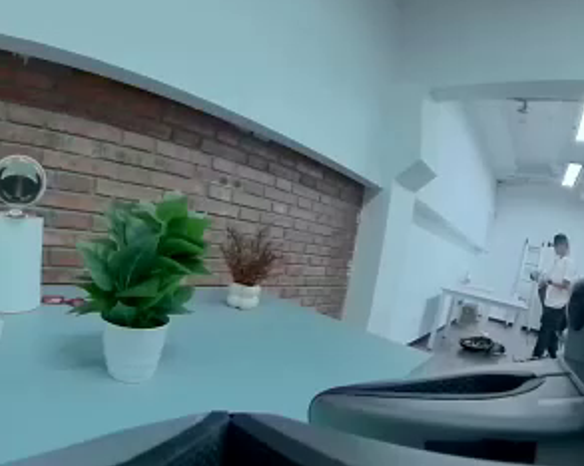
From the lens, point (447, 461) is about 0.06 meters away.
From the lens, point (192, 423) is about 0.08 meters away.
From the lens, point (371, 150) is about 1.74 meters away.
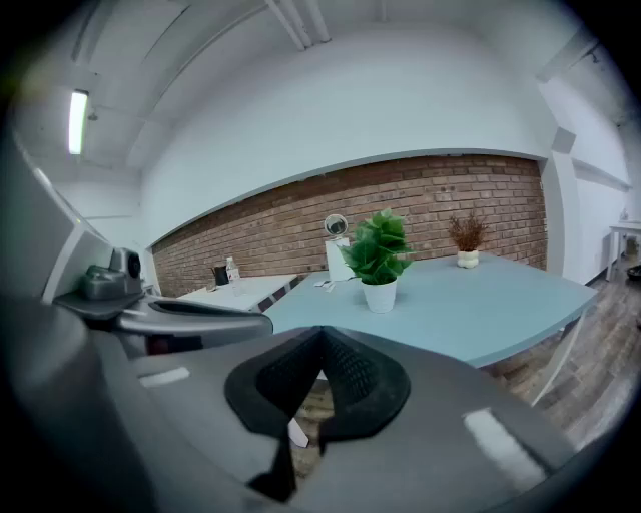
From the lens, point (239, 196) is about 1.02 meters away.
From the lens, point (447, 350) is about 0.21 meters away.
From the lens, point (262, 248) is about 1.15 meters away.
